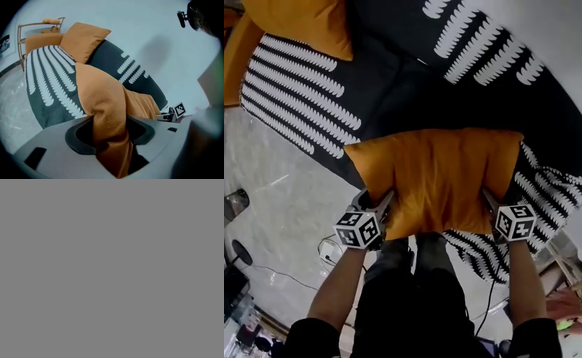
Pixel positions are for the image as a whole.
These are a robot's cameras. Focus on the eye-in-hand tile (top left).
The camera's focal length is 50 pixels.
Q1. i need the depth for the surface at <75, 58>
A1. 360 mm.

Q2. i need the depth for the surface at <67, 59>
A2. 330 mm.

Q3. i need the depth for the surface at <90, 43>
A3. 307 mm.

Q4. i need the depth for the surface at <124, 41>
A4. 374 mm.

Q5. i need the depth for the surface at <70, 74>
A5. 272 mm.

